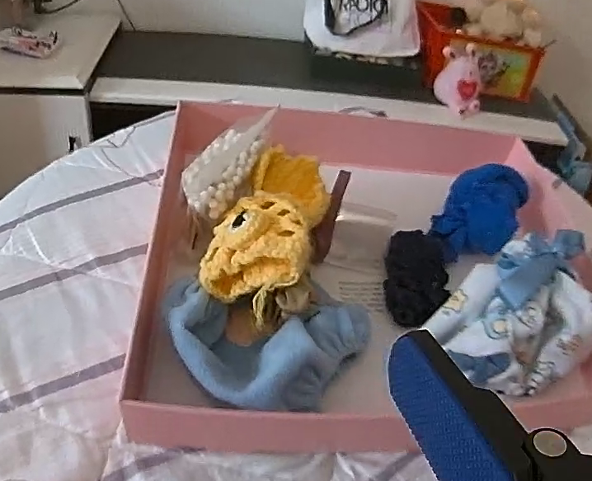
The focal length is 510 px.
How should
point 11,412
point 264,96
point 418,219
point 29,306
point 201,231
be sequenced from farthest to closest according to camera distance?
point 264,96
point 418,219
point 201,231
point 29,306
point 11,412

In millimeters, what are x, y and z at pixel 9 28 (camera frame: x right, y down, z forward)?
(-725, -548, 1112)

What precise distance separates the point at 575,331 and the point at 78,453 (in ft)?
1.028

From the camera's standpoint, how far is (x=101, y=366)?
0.294 meters

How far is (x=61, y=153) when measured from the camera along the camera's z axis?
110.7 centimetres

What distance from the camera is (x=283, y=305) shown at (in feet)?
1.054

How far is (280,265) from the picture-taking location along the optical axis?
30.3cm

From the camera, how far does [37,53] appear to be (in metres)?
1.045

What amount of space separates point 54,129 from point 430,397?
3.749 ft

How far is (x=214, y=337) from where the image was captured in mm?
315

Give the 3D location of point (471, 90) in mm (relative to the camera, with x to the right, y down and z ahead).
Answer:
(431, -339, 1156)

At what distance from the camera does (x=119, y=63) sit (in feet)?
3.762

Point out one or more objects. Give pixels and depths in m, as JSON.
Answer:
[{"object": "pink tray", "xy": [255, 422], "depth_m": 0.255}]

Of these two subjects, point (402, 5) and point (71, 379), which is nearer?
point (71, 379)

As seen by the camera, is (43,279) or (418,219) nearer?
(43,279)

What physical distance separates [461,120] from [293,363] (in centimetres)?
103.1

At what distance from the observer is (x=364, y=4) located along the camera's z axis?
1.159m

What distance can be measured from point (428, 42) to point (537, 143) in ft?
1.292
